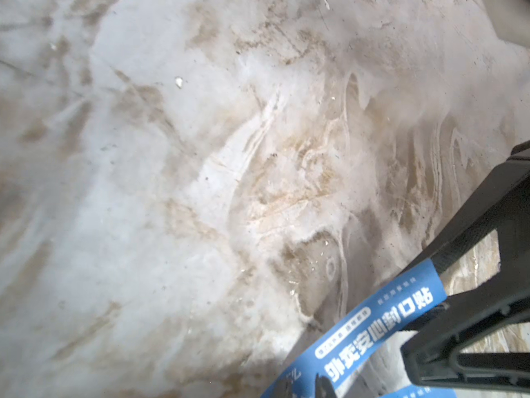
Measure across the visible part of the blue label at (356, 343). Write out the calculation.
Actual size ~ 1.7 cm
Opposite edges: (338, 323), (369, 356)
Size in the image = sqrt((369 - 338)**2 + (356 - 323)**2) = 45 px
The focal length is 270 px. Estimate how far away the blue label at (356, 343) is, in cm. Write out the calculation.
Depth = focal length * actual size / size in the image = 270 * 1.7 / 45 = 10.2 cm
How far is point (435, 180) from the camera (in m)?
0.175
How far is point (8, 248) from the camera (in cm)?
7.0
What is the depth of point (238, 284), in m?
0.098
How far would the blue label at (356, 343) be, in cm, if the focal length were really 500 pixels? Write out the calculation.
Depth = focal length * actual size / size in the image = 500 * 1.7 / 45 = 18.9 cm
